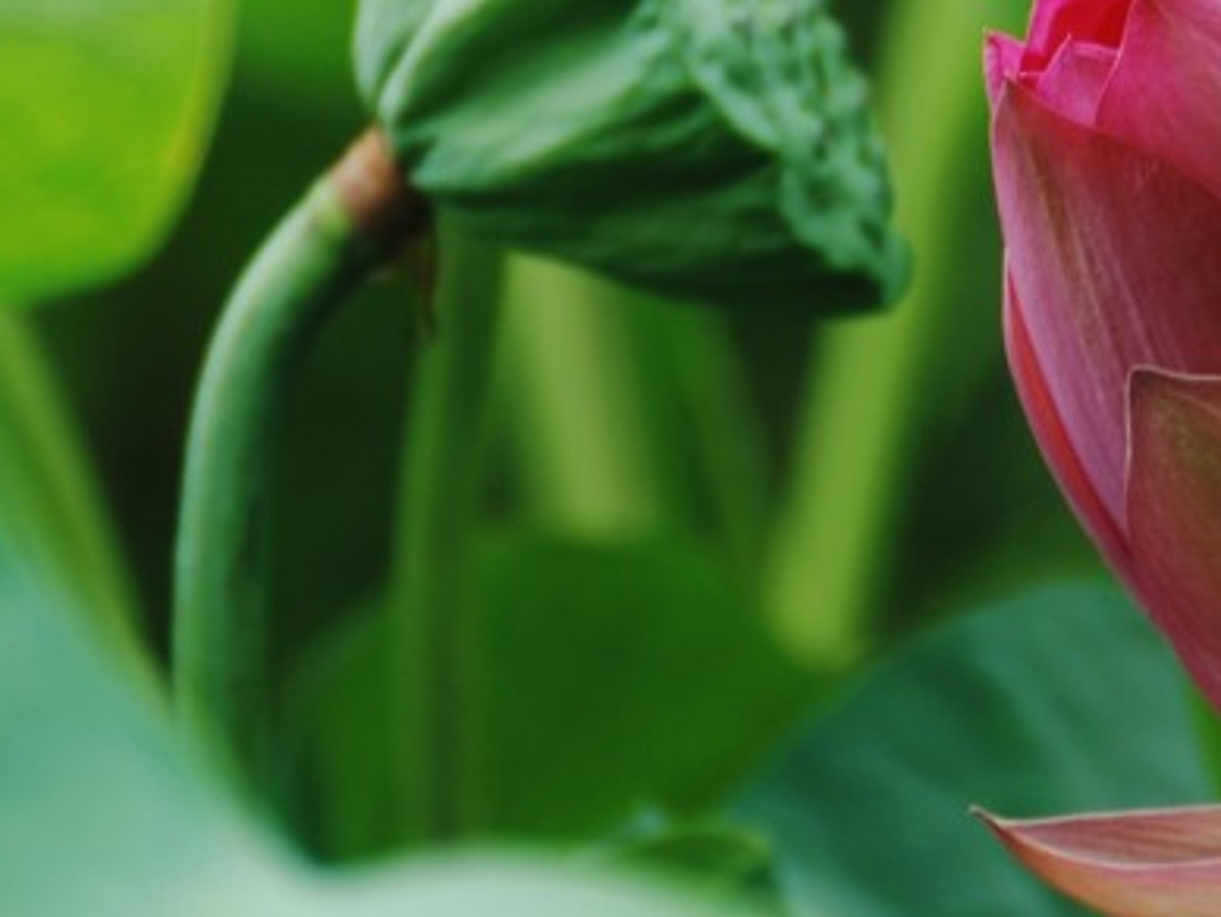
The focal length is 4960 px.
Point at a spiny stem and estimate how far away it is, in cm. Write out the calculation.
Location: (255, 444)
Endpoints: (193, 733), (362, 136)
Size in pixels = sqrt((362 - 193)^2 + (733 - 136)^2) = 620 px
Actual size ≈ 8.4 cm
Depth = focal length * actual size / size in pixels = 4960 * 8.4 / 620 = 67.2 cm
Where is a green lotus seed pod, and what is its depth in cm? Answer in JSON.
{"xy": [613, 29], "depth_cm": 65.4}
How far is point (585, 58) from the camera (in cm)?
65.5
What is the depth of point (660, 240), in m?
0.669
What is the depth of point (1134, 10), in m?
0.590
